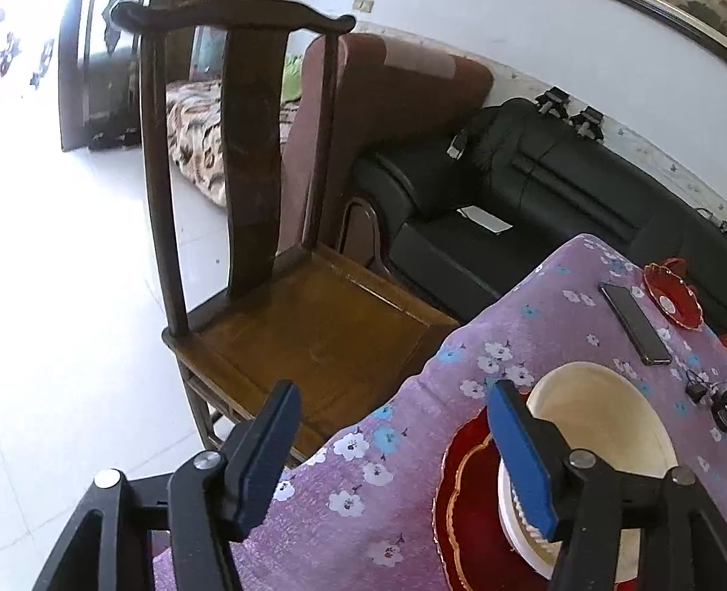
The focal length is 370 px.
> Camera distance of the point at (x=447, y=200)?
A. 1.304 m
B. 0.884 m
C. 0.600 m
A
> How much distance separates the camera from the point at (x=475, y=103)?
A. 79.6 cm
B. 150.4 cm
B
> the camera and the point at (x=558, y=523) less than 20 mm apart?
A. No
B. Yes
A
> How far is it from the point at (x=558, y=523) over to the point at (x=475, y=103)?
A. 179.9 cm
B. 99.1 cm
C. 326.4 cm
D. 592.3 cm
A
